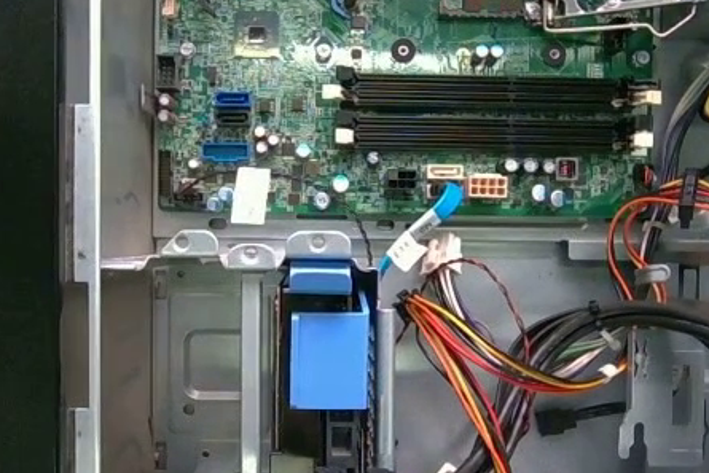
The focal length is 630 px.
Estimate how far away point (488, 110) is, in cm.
30.4
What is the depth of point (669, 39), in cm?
31.8
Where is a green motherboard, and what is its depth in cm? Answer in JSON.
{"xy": [344, 13], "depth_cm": 30.2}
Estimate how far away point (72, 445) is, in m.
0.156
